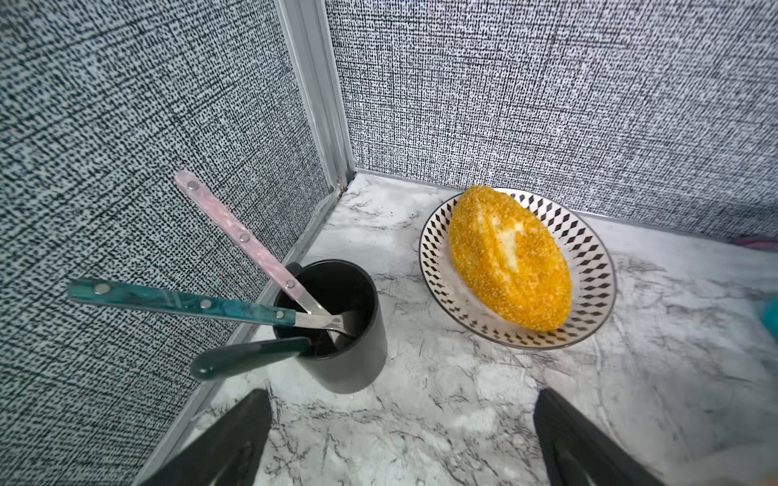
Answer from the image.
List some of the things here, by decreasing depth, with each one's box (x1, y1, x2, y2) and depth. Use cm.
patterned plate: [419, 188, 616, 350]; 29.5 cm
yellow bread: [449, 186, 572, 331]; 25.5 cm
black cup: [274, 260, 387, 394]; 24.3 cm

